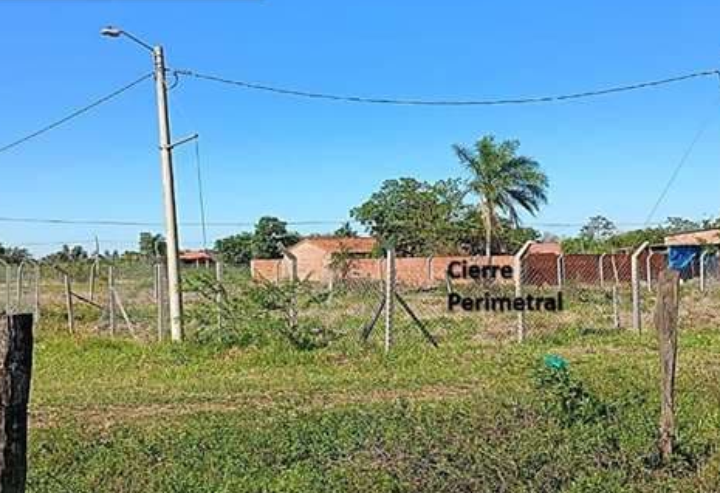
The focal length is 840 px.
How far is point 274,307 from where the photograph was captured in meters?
13.0

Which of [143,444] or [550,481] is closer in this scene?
[550,481]

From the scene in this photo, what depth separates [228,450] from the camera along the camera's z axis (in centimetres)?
559

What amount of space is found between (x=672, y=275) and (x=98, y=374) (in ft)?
26.1

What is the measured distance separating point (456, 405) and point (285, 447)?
2.06 meters

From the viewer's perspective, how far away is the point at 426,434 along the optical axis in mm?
5689

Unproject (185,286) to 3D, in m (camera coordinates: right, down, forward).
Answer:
(-3.07, 0.69, 14.56)

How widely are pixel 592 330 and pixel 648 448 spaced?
9735 mm

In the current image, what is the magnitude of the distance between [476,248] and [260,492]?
41.1 meters

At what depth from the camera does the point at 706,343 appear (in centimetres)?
1325

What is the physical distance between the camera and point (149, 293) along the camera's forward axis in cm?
1720

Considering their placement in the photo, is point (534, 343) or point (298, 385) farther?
point (534, 343)

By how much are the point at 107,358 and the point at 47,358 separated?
1121mm

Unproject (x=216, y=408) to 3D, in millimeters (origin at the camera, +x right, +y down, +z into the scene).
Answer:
(-1481, 1664, 8498)

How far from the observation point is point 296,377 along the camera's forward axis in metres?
10.5

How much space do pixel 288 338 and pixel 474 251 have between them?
32660 mm

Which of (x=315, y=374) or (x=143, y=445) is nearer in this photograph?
(x=143, y=445)

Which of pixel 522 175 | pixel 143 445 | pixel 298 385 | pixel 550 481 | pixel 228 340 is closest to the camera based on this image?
pixel 550 481

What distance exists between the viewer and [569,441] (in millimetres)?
5499

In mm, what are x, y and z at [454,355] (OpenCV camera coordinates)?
(1342, 1565, 12020)

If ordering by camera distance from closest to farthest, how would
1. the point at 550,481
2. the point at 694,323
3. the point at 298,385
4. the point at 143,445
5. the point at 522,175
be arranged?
the point at 550,481 → the point at 143,445 → the point at 298,385 → the point at 694,323 → the point at 522,175

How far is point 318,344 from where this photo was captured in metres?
12.8

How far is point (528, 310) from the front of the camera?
56.5ft
